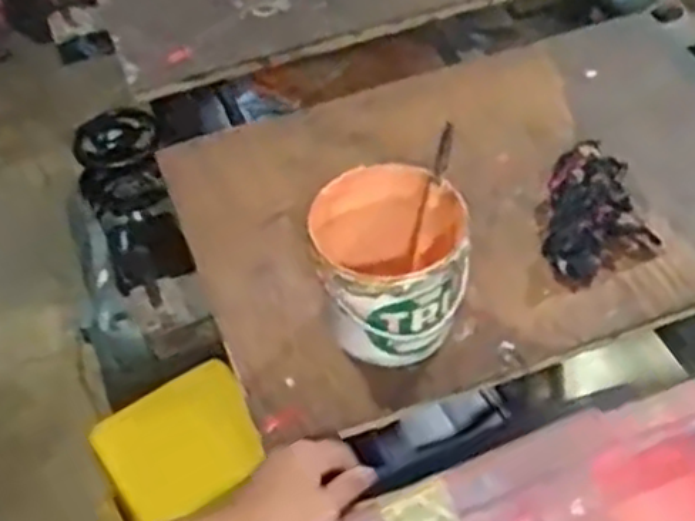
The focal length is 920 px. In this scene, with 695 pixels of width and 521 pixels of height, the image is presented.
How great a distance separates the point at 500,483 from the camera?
0.65 m

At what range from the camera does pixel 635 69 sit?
3.525 feet

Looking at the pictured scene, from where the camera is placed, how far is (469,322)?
826 mm

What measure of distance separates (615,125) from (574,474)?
1.740ft

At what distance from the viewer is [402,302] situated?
72.1cm

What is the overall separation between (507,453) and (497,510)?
41mm

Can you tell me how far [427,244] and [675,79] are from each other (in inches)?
17.65

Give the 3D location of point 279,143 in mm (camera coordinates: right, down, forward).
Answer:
(-74, -128, 1002)

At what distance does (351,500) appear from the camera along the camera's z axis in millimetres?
675

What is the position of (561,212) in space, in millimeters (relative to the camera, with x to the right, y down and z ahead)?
(200, -45, 870)

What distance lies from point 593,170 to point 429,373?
258 millimetres

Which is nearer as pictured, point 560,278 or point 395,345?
point 395,345

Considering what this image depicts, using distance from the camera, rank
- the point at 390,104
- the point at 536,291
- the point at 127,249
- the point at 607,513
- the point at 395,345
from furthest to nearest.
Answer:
the point at 127,249
the point at 390,104
the point at 536,291
the point at 395,345
the point at 607,513

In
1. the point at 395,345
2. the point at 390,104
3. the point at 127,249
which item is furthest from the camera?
the point at 127,249

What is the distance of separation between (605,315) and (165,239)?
1240 mm

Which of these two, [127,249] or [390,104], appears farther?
[127,249]

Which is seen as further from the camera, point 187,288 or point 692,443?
point 187,288

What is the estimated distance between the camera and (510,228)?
873 mm

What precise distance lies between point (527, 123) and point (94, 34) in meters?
0.60

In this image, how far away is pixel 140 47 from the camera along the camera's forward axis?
1.18 m

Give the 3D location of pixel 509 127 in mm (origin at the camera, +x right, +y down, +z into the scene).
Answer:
(167, -138, 962)

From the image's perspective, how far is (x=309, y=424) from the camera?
744 millimetres

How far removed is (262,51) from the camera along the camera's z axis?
3.798 feet
